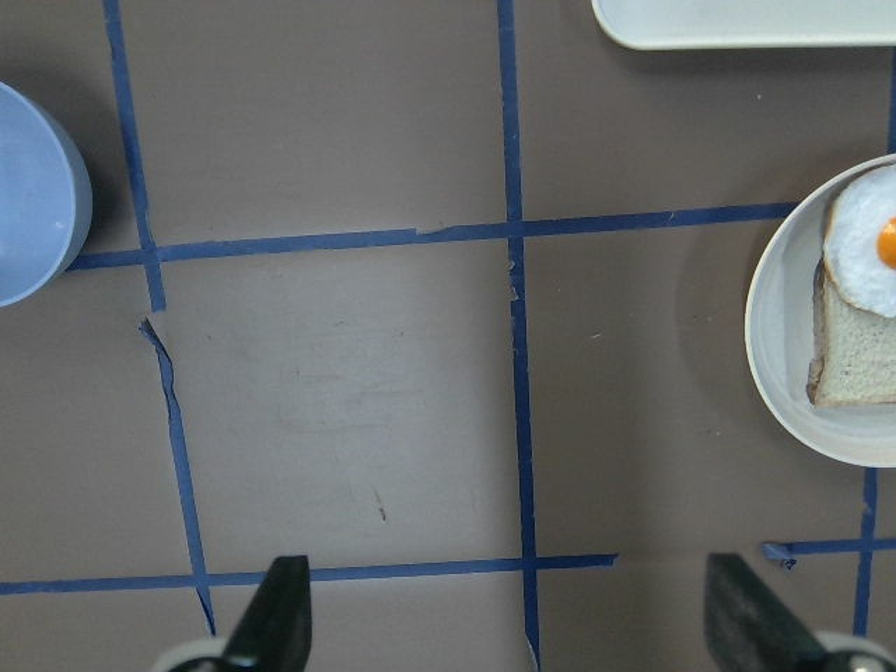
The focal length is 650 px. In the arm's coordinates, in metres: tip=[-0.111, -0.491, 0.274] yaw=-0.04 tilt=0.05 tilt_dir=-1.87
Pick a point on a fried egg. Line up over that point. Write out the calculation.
Fried egg: pixel (860, 238)
Spot straight below the gripper: (478, 357)
Gap right in the picture ≈ 0.231 m
Gap up in the picture ≈ 0.076 m
Picture right, in the arm's axes = (cos(yaw), sin(yaw)) = (cos(-0.04), sin(-0.04)) = (0.999, -0.040)
Picture up, in the arm's axes = (-sin(yaw), cos(yaw)) = (0.040, 0.999)
Move = gap right × picture right + gap up × picture up = 0.231 × (0.999, -0.040) + 0.076 × (0.040, 0.999) = (0.234, 0.067) m
New position = tip + move = (-0.111, -0.491) + (0.234, 0.067) = (0.123, -0.424) m
Distance to move = √(0.234² + 0.067²) = 0.243 m
Lined up already (within 0.02 m)? 0.243 ≥ 0.02, so no
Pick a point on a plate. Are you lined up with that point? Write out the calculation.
Plate: pixel (857, 434)
Spot straight below the gripper: (478, 357)
Gap right in the picture ≈ 0.254 m
Gap up in the picture ≈ -0.055 m
Picture right, in the arm's axes = (cos(yaw), sin(yaw)) = (cos(-0.04), sin(-0.04)) = (0.999, -0.040)
Picture up, in the arm's axes = (-sin(yaw), cos(yaw)) = (0.040, 0.999)
Move = gap right × picture right + gap up × picture up = 0.254 × (0.999, -0.040) + (-0.055) × (0.040, 0.999) = (0.252, -0.065) m
New position = tip + move = (-0.111, -0.491) + (0.252, -0.065) = (0.141, -0.556) m
Distance to move = √(0.252² + (-0.065)²) = 0.260 m
Lined up (within 0.02 m)? 0.260 ≥ 0.02, so no
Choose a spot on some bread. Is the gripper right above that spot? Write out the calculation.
Bread: pixel (854, 364)
Spot straight below the gripper: (478, 357)
Gap right in the picture ≈ 0.240 m
Gap up in the picture ≈ -0.004 m
Picture right, in the arm's axes = (cos(yaw), sin(yaw)) = (cos(-0.04), sin(-0.04)) = (0.999, -0.040)
Picture up, in the arm's axes = (-sin(yaw), cos(yaw)) = (0.040, 0.999)
Move = gap right × picture right + gap up × picture up = 0.240 × (0.999, -0.040) + (-0.004) × (0.040, 0.999) = (0.240, -0.014) m
New position = tip + move = (-0.111, -0.491) + (0.240, -0.014) = (0.129, -0.505) m
Distance to move = √(0.240² + (-0.014)²) = 0.240 m
Lined up (within 0.02 m)? 0.240 ≥ 0.02, so no
